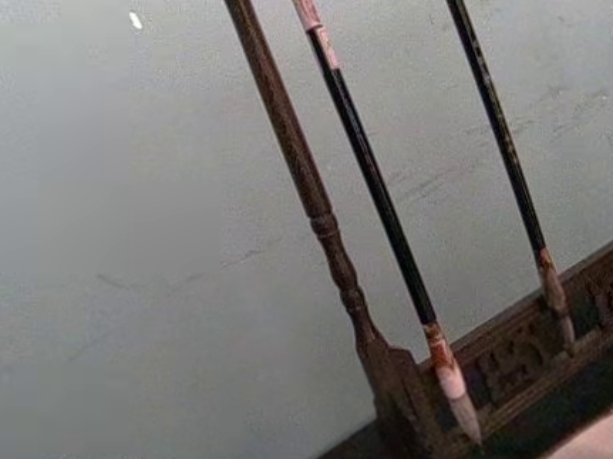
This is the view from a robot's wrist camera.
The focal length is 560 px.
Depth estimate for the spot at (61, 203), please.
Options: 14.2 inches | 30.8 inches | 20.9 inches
14.2 inches

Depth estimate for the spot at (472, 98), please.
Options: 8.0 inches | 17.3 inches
17.3 inches

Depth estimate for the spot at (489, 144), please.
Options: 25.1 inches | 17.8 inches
17.8 inches

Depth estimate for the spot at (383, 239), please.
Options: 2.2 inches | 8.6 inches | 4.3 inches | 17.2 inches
17.2 inches

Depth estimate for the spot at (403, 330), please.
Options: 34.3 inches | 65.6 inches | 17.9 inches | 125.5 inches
17.9 inches

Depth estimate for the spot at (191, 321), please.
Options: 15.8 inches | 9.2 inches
15.8 inches

